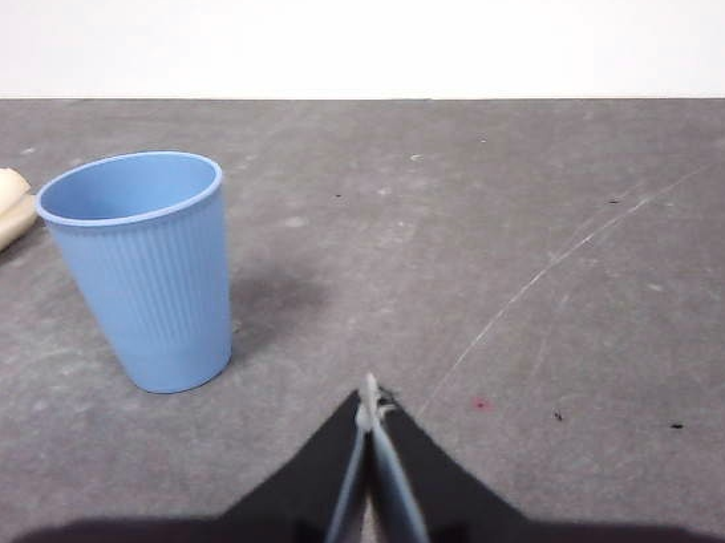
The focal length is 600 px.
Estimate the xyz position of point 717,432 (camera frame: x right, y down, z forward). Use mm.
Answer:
(162, 73, 270)

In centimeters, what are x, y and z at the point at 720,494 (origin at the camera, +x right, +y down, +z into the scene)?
(14.7, 9.2, 24.3)

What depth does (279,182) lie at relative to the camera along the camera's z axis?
54.6cm

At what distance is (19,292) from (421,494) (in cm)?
40.5

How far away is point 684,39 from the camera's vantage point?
0.65m

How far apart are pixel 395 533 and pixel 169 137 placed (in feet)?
2.10

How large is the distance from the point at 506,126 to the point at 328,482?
59.7cm

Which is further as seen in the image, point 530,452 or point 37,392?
point 37,392

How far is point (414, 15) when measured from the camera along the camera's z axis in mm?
686

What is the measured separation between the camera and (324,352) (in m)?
0.34

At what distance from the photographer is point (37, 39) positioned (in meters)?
0.79

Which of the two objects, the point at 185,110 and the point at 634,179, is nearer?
the point at 634,179

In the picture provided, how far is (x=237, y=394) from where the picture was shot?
312 mm

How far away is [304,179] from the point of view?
54.9 centimetres

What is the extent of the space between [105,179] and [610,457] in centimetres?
27.3

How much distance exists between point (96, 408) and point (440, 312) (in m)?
0.20

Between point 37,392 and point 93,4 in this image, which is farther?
point 93,4

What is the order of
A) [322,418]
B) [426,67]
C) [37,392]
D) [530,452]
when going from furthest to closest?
1. [426,67]
2. [37,392]
3. [322,418]
4. [530,452]

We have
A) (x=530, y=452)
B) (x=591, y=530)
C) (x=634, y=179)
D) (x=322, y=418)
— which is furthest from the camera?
(x=634, y=179)

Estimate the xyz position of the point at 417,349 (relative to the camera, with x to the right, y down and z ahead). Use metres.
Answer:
(0.031, 0.044, 0.334)

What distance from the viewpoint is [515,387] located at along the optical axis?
0.996 feet

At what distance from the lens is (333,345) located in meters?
0.34

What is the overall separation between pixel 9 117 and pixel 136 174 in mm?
582
